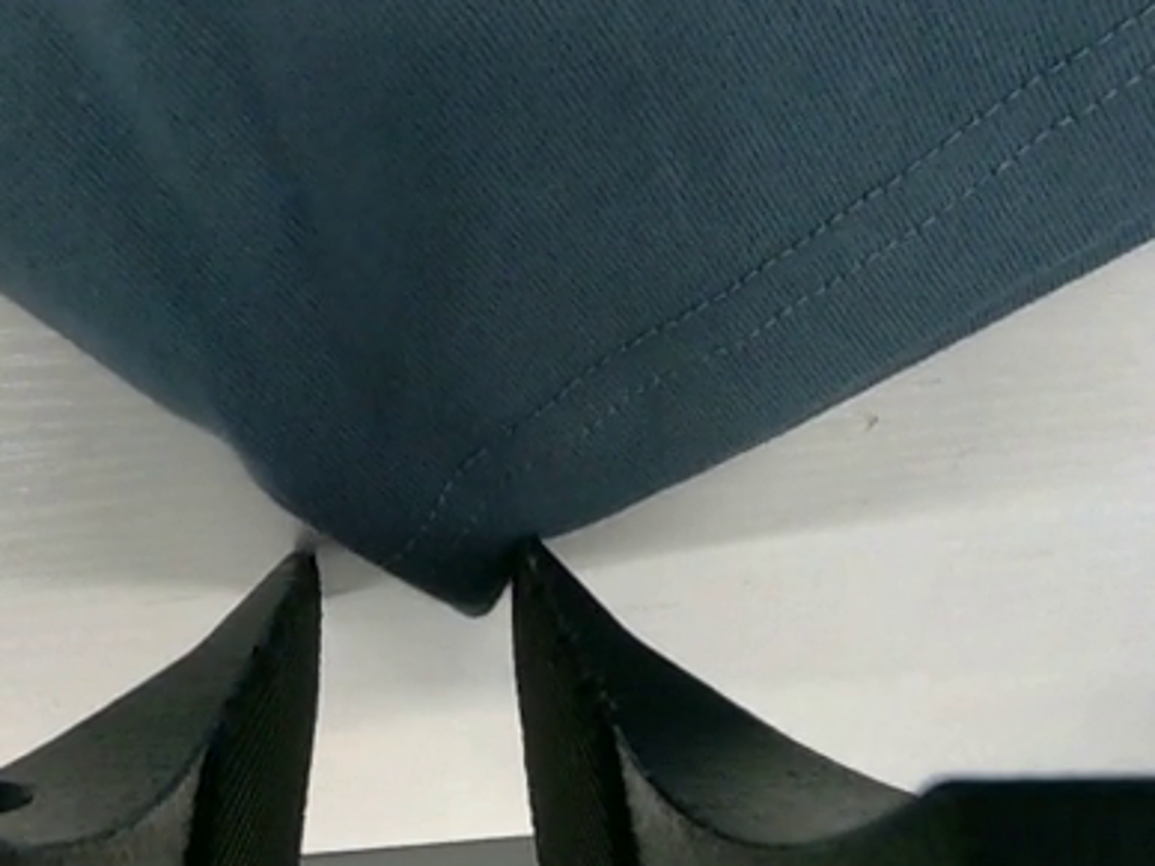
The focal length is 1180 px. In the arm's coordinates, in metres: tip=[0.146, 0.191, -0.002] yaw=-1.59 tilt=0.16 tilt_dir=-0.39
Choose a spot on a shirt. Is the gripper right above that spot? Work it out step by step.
Shirt: pixel (406, 31)
Spot straight below the gripper: (417, 546)
Gap right in the image ~ 0.000 m
Gap up in the image ~ 0.070 m
Image right, in the arm's axes = (cos(yaw), sin(yaw)) = (cos(-1.59), sin(-1.59)) = (-0.019, -1.000)
Image up, in the arm's axes = (-sin(yaw), cos(yaw)) = (1.000, -0.019)
Move = gap right * image right + gap up * image up = 0.000 * (-0.019, -1.000) + 0.070 * (1.000, -0.019) = (0.070, -0.001) m
Target = tip + move = (0.146, 0.191) + (0.070, -0.001) = (0.216, 0.190) m
Length of the move = sqrt(0.070**2 + (-0.001)**2) = 0.070 m
Lined up (within 0.02 m)? 0.070 >= 0.02, so no
